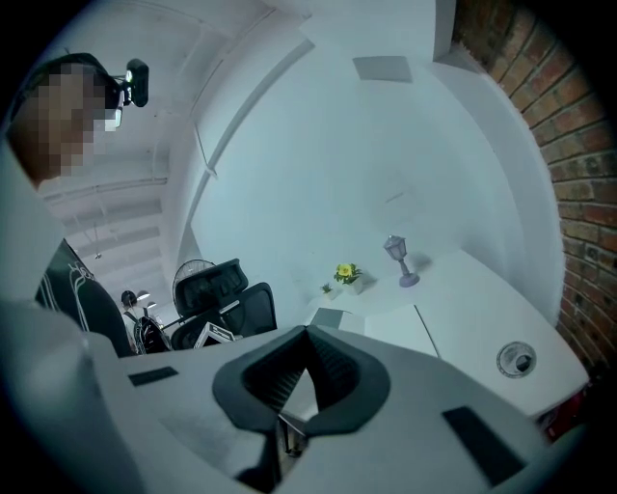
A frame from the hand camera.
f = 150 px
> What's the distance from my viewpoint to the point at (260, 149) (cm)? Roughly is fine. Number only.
77
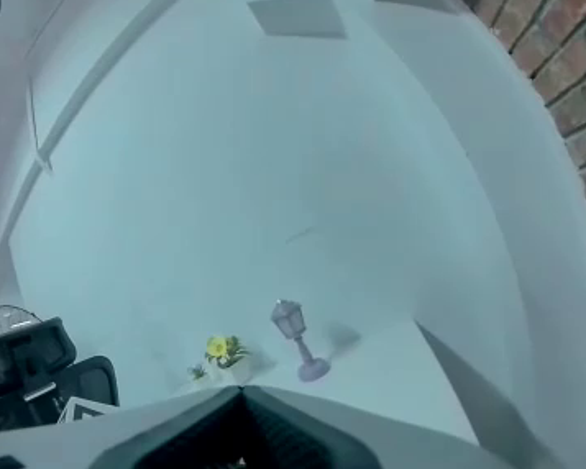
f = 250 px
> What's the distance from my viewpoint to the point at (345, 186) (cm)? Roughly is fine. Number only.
59
